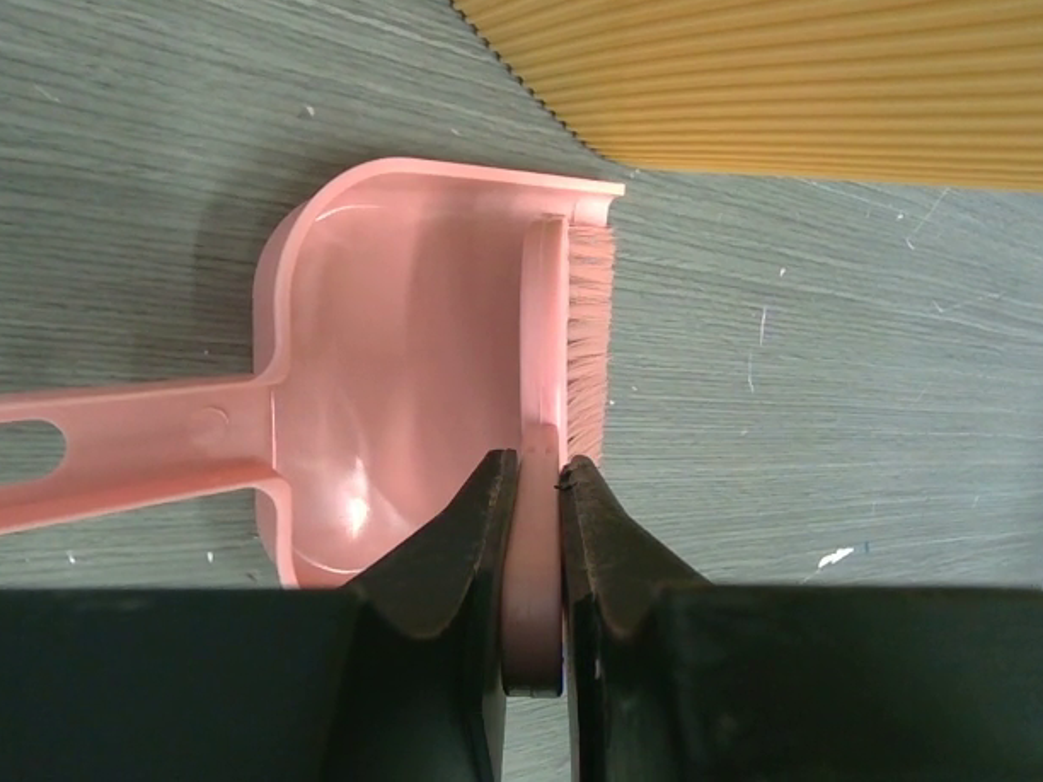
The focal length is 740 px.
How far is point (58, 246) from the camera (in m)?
0.18
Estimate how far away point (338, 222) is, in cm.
21.1
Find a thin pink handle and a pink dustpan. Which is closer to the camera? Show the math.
Thin pink handle: pixel (167, 442), depth: about 17.5 cm
Pink dustpan: pixel (384, 394), depth: about 22.8 cm
Comparison: 17.5 < 22.8
Closer to the camera: thin pink handle
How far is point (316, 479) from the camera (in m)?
0.22
